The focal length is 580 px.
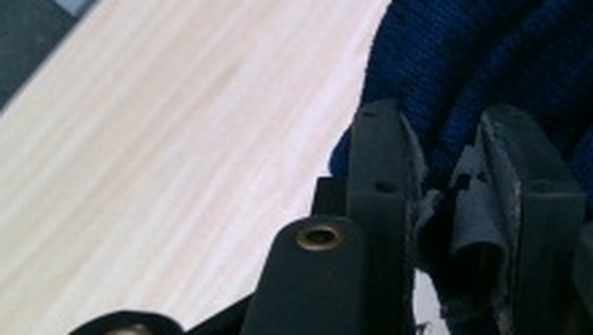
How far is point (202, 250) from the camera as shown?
283 mm

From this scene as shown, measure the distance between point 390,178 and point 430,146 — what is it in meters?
0.032

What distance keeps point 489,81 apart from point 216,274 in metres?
0.194

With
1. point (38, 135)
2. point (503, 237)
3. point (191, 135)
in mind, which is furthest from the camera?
point (38, 135)

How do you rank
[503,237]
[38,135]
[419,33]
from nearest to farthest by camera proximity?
[503,237], [419,33], [38,135]

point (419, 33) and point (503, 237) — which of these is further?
point (419, 33)

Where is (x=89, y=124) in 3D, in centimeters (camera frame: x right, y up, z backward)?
(-11.1, 2.4, -34.0)

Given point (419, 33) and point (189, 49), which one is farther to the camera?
point (189, 49)

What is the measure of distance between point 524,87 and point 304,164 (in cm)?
17.1

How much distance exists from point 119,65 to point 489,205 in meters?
0.296

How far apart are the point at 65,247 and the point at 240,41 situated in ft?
0.446

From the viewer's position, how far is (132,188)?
31.2cm

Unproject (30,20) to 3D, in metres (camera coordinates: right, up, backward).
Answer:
(-0.617, 0.351, -1.459)

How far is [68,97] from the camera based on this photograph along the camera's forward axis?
0.353 meters

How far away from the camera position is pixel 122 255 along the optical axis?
30.0 centimetres

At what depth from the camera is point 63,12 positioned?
4.679 feet

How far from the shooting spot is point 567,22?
0.338ft

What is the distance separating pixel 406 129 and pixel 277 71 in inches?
8.03

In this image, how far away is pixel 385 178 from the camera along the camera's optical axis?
0.083 meters

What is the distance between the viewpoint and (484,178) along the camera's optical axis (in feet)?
0.310

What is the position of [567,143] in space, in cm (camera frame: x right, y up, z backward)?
(5.6, 0.5, -11.4)

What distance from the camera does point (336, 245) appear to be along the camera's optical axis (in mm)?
73
